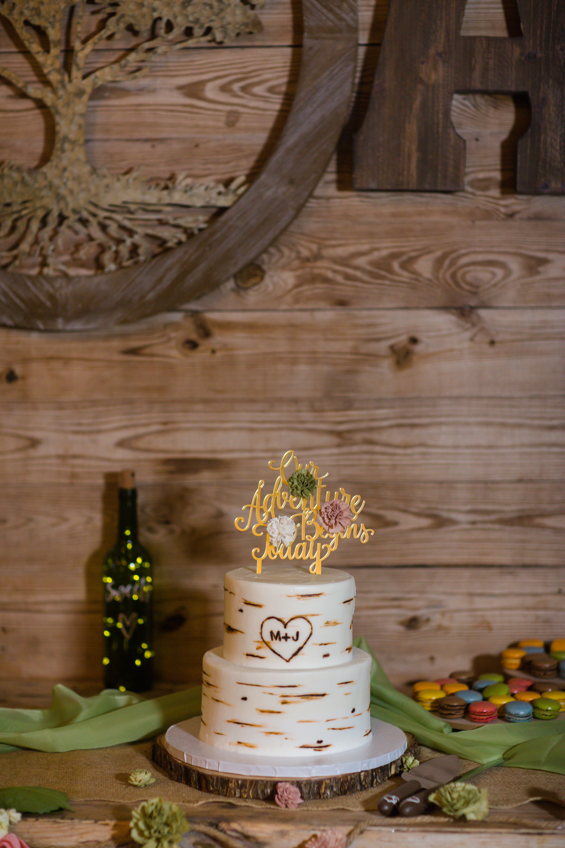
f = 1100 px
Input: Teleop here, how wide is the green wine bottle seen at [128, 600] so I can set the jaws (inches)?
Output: Just about 3 inches.
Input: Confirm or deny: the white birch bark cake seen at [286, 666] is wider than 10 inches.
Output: no
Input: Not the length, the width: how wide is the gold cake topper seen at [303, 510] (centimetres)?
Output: I'd estimate 17 centimetres.
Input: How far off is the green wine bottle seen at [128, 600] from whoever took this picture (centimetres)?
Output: Estimated at 169 centimetres.
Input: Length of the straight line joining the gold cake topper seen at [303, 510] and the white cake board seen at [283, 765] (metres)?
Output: Looks like 0.33 metres.
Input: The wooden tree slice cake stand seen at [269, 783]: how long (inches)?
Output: Approximately 11 inches.
